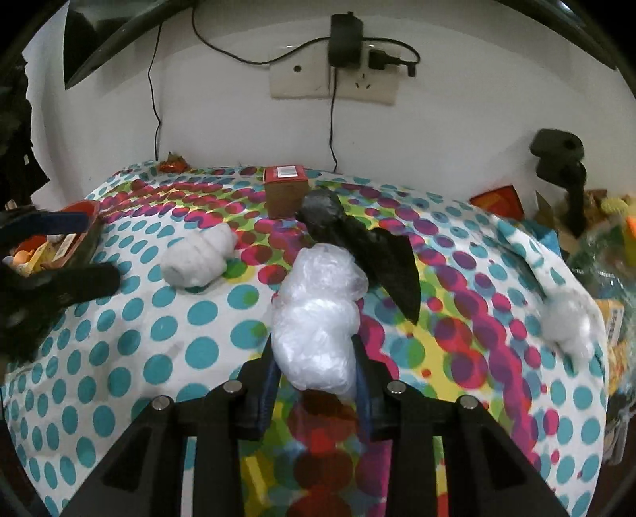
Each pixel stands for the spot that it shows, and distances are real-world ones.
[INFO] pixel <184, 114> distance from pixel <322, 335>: 17.8 inches
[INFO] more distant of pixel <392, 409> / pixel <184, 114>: pixel <184, 114>
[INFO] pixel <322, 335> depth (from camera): 3.8 inches
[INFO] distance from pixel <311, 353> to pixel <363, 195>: 9.8 inches
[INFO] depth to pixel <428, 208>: 10.8 inches
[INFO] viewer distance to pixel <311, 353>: 3.6 inches
